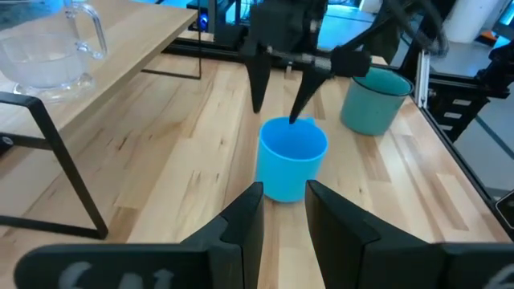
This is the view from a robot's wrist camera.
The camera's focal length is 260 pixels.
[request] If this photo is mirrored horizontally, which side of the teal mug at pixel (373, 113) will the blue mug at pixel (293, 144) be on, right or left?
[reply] right
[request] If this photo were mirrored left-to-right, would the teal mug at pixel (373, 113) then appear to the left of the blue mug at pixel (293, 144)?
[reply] yes
